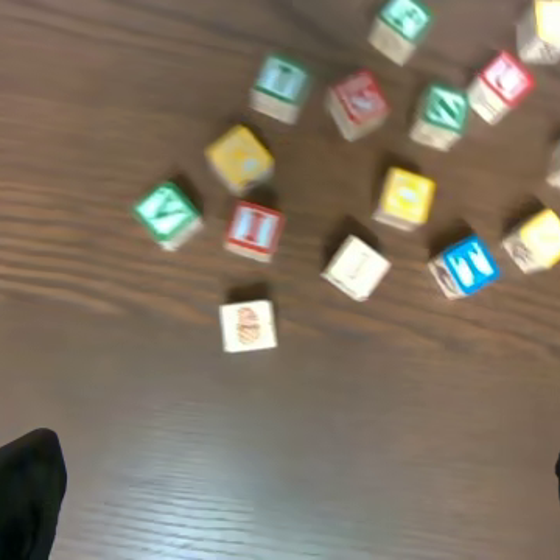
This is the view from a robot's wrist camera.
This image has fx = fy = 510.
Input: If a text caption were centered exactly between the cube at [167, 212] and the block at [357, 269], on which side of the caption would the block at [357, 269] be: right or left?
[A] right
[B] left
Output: [A]
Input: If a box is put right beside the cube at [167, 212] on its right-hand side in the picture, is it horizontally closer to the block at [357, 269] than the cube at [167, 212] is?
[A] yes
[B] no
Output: [A]
